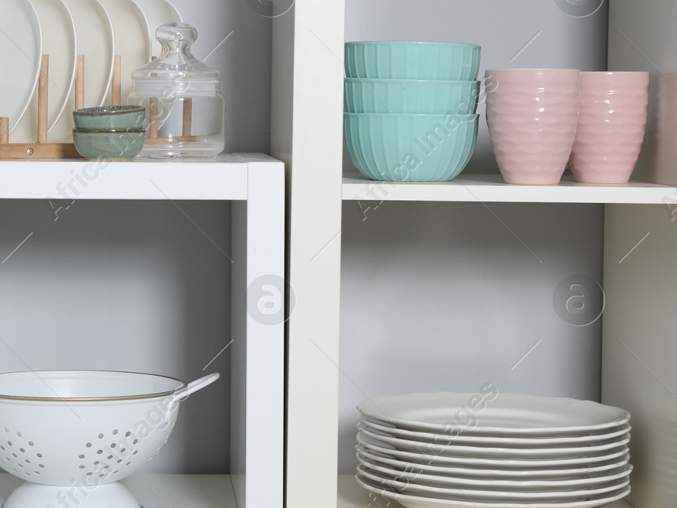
Measured from the camera, the white colander at pixel 70,436 is 1.55 m away.
Of pixel 479,247 and pixel 437,156, the camera is farther from pixel 479,247.
The distance separating the white rim plate at pixel 492,413 and the white colander at pixel 70,436 is roughly 0.49 m.
Seen from the camera, the white rim plate at pixel 492,413 lies at a depth of 1.72 m.
Of pixel 448,85 and pixel 427,259, the one nearer the lens is pixel 448,85.
